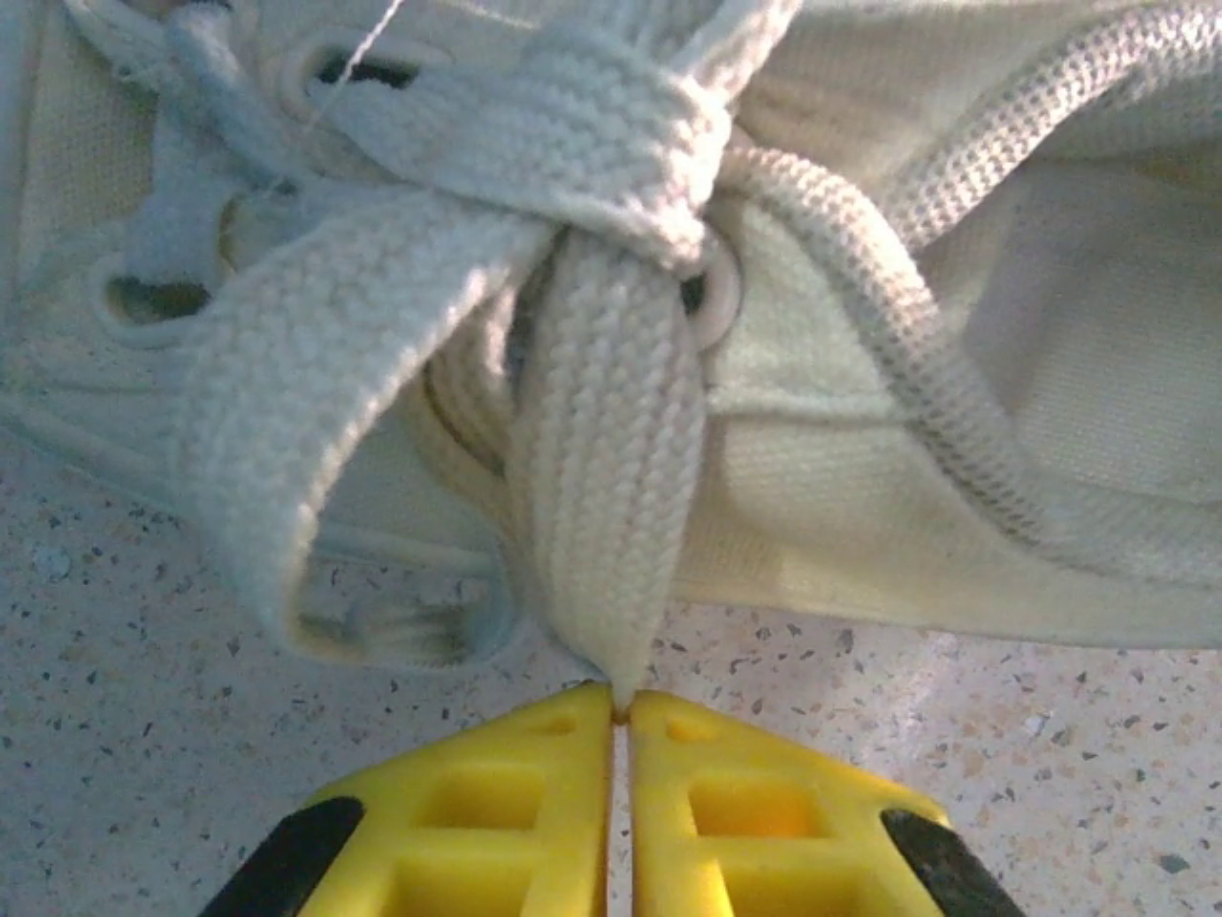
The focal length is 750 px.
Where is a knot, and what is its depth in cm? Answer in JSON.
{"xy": [592, 138], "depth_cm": 5.2}
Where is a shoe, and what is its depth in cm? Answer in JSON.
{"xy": [795, 306], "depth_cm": 5.5}
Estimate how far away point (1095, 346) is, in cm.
10.9
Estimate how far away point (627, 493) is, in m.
0.064
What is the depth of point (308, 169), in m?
0.076
